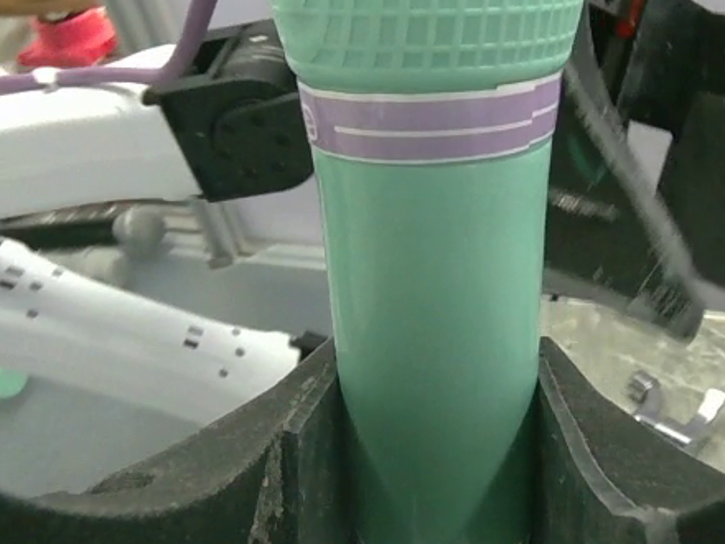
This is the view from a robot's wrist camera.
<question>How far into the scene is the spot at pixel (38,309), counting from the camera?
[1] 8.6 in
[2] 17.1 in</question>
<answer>[2] 17.1 in</answer>
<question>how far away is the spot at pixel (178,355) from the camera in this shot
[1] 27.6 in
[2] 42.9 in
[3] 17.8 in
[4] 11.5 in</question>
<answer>[3] 17.8 in</answer>
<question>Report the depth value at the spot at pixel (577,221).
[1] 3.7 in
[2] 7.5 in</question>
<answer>[2] 7.5 in</answer>
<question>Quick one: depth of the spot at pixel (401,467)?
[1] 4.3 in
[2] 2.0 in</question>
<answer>[1] 4.3 in</answer>
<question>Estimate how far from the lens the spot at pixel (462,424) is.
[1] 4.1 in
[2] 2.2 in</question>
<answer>[1] 4.1 in</answer>
